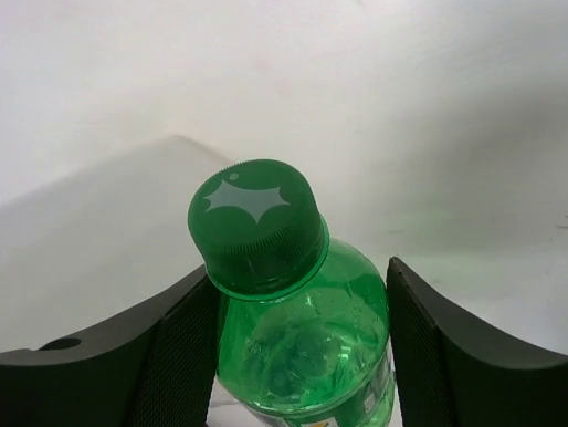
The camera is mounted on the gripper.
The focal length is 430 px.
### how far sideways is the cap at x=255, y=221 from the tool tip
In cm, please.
left: 1.2 cm

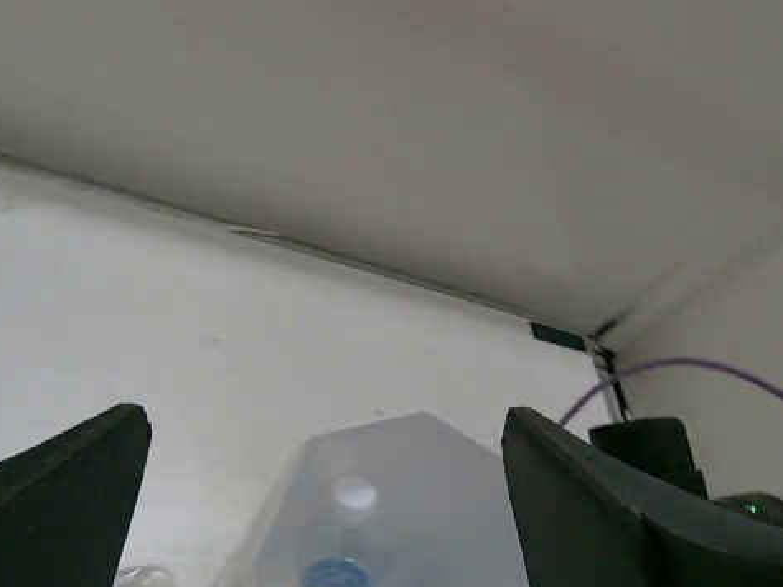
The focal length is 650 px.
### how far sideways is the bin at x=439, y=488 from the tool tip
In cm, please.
right: 6.8 cm

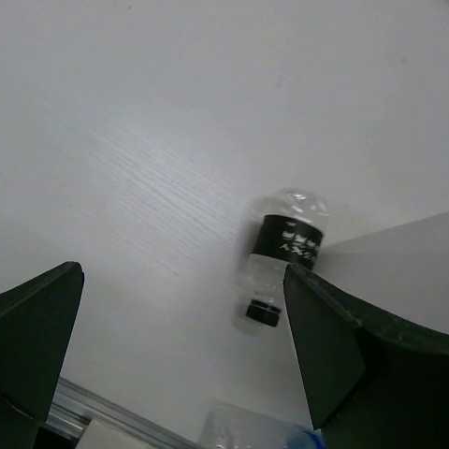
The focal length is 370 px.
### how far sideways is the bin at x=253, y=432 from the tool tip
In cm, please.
right: 6.5 cm

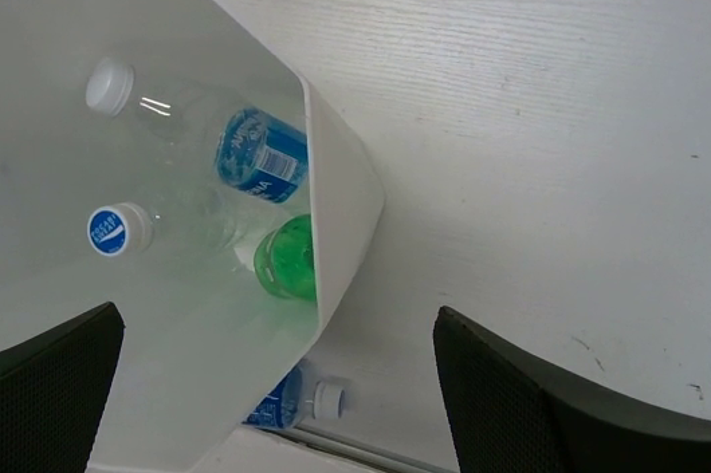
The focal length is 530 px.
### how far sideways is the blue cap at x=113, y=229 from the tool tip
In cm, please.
left: 9.9 cm

